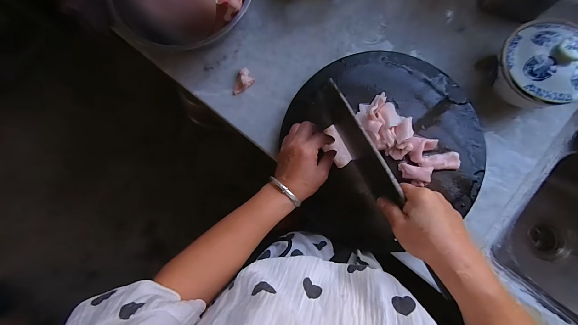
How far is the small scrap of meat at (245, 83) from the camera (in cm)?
50.9
